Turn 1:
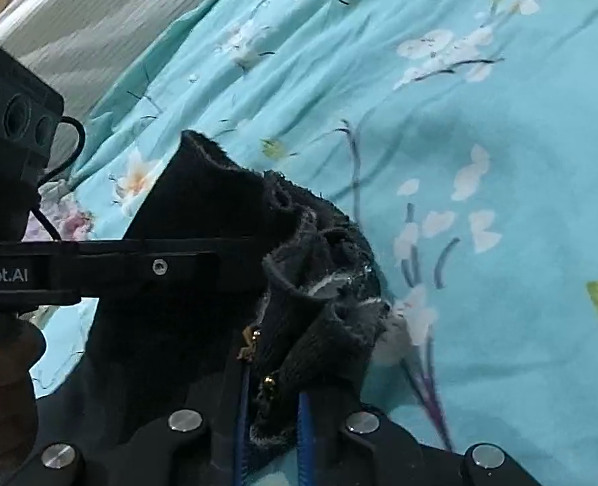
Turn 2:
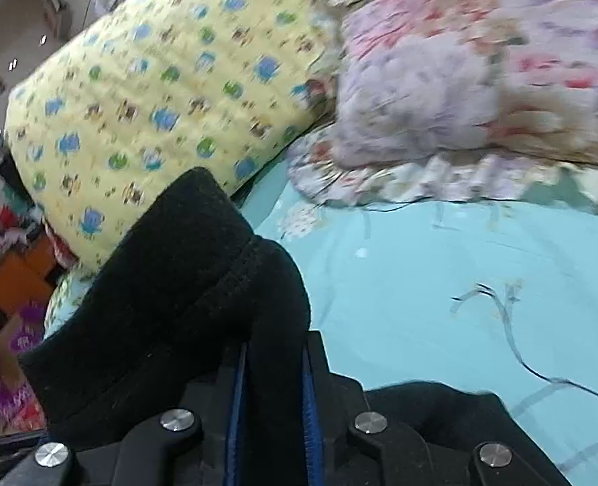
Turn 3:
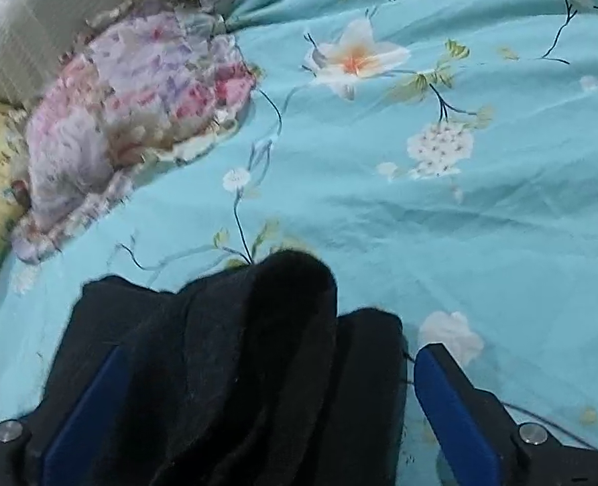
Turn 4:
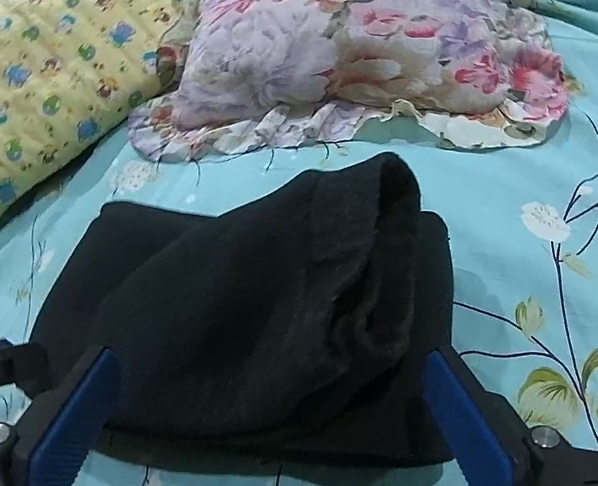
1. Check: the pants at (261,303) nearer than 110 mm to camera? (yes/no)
No
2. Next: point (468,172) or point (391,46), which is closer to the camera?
Point (468,172)
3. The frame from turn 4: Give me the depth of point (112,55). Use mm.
459 mm
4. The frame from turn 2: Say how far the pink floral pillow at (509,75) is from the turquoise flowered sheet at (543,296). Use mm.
183 mm
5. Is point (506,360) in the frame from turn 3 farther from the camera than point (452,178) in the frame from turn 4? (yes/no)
No
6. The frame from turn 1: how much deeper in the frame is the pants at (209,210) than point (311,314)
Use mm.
44 mm
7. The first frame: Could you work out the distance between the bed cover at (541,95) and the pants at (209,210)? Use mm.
123 mm
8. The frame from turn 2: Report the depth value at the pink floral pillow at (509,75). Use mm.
295 mm
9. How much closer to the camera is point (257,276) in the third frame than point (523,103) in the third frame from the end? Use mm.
143 mm
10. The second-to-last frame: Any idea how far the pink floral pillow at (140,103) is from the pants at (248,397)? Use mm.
428 mm
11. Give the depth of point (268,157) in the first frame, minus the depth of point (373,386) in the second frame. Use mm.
-58 mm
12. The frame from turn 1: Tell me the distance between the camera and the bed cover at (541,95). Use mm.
110 mm
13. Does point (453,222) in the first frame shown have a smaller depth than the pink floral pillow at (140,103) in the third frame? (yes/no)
Yes
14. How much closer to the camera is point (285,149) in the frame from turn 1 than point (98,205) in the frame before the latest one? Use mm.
285 mm
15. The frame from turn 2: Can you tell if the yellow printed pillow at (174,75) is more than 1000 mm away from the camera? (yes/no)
No
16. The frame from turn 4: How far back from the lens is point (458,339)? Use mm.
193 mm
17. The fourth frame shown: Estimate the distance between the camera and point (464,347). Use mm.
188 mm
